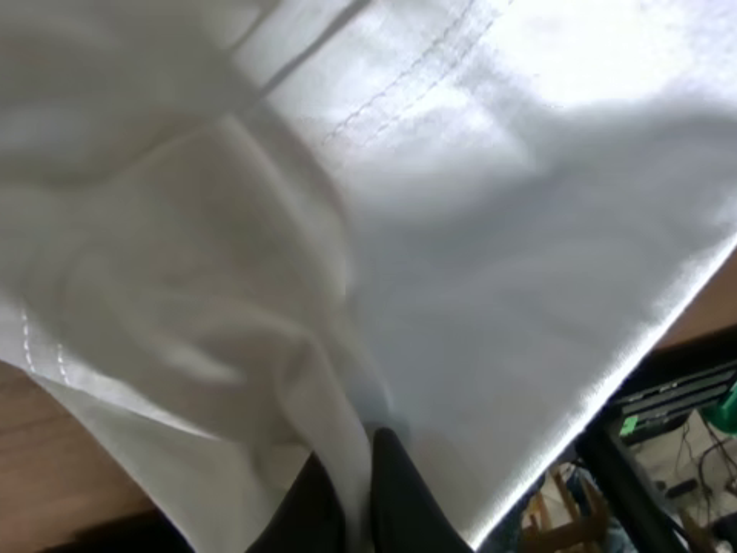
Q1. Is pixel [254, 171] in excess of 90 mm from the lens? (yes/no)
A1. yes

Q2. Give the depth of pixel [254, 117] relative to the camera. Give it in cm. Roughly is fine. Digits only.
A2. 16

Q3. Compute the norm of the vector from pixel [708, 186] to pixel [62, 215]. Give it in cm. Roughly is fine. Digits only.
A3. 28

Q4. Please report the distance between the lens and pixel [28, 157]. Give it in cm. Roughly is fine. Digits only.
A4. 15

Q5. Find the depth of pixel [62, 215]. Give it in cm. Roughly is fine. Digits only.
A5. 16

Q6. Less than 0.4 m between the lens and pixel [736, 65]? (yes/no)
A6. yes

